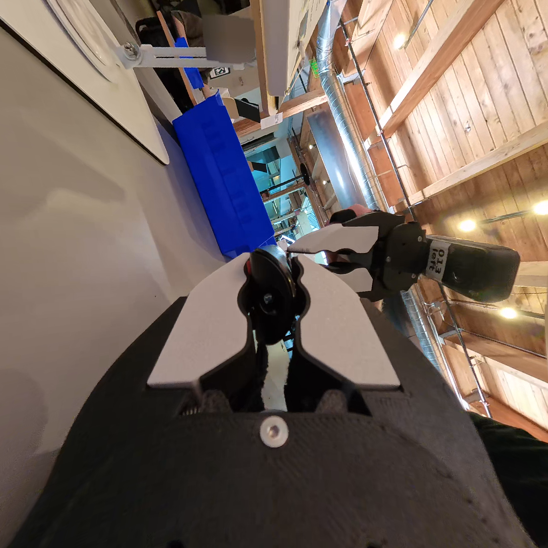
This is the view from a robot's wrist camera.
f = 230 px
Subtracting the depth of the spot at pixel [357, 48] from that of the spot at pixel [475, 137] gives -87.0 centimeters.
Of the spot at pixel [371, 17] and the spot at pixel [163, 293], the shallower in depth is the spot at pixel [163, 293].
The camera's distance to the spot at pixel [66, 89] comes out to 15.5 centimeters.
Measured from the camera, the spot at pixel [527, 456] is 27.3 centimeters away.
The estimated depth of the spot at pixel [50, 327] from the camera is 8.9 centimeters.
